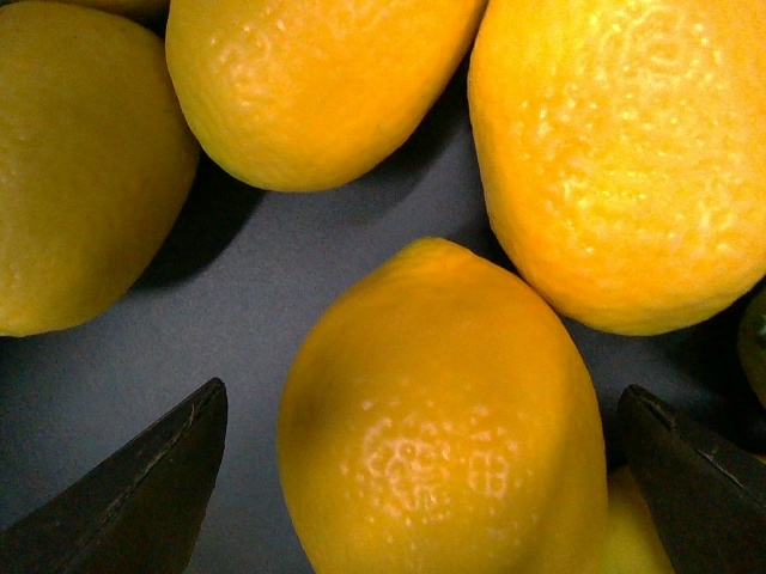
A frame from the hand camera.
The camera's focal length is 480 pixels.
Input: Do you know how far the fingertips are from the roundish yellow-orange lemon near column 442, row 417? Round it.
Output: 3 cm, roughly.
